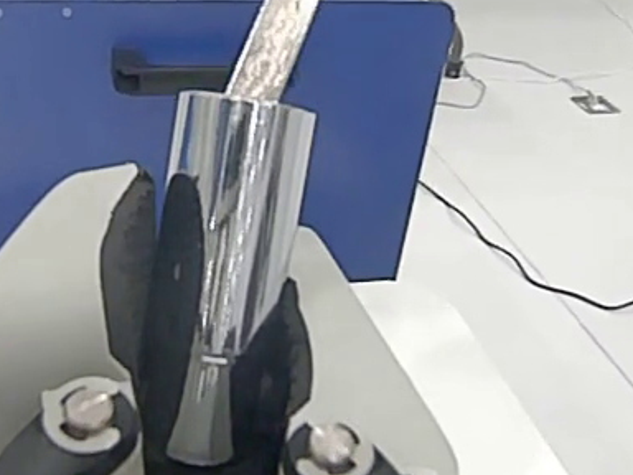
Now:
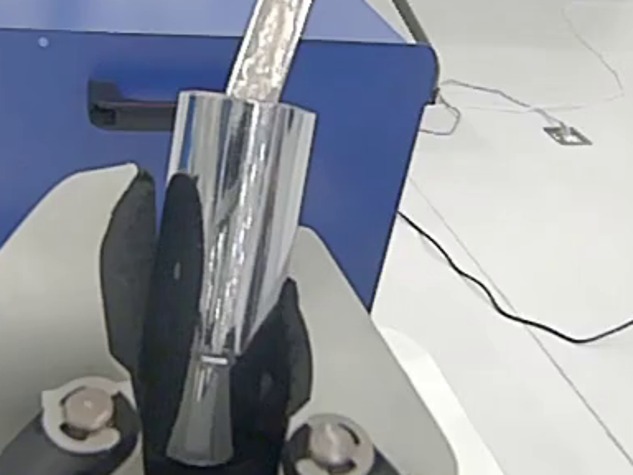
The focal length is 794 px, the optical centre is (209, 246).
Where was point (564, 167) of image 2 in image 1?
[592, 135]
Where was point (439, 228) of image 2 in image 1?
[464, 199]
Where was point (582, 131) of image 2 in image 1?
[610, 99]
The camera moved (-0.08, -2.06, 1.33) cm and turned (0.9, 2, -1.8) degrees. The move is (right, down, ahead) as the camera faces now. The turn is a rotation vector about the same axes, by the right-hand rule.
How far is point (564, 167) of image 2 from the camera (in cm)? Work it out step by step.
Match in image 1: (592, 135)
Lens distortion: small
Corrected for the turn = (592, 135) rotated by (-0.9, -2, 1.8) degrees = (561, 161)
Disparity in y = 161 − 167 = -6 px, too small to triangulate
Depth by eye ≈ 241.0 cm
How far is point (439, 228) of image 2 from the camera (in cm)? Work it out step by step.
Match in image 1: (464, 199)
Lens distortion: small
Corrected for the turn = (464, 199) rotated by (-0.9, -2, 1.8) degrees = (435, 219)
Disparity in y = 219 − 228 = -9 px, too small to triangulate
Depth by eye ≈ 204.4 cm
